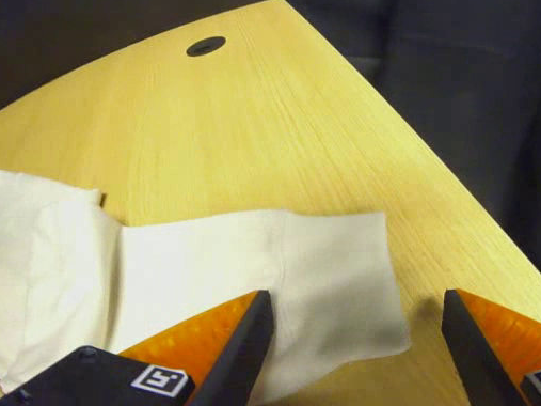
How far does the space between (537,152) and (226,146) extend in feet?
1.524

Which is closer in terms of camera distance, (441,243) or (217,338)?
(217,338)

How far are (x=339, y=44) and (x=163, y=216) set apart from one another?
49.9 cm

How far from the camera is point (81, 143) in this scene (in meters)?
0.322

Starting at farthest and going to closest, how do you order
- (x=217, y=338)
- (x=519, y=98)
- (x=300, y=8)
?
(x=300, y=8) → (x=519, y=98) → (x=217, y=338)

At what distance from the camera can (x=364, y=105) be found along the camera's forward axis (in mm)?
243

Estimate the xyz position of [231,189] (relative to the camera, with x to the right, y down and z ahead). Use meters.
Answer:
(-0.026, -0.009, 0.221)

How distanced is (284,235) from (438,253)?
82 mm

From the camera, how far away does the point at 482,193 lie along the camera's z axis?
1.742 feet

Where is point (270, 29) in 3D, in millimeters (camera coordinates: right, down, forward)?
(-10, -245, 385)

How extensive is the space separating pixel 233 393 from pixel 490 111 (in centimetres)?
54.3

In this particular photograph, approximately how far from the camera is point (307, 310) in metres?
0.157

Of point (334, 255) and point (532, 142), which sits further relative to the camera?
point (532, 142)

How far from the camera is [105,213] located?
226mm

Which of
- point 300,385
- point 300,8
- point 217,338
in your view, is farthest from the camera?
point 300,8

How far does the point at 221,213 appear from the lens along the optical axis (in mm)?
210

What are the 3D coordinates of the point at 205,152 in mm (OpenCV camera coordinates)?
(-50, -41, 252)

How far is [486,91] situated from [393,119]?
33.2 centimetres

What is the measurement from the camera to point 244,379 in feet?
0.359

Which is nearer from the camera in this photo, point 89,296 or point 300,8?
point 89,296

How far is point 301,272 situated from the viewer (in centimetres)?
17.0

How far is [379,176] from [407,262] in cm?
6.4

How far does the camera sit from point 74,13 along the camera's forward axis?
0.417m
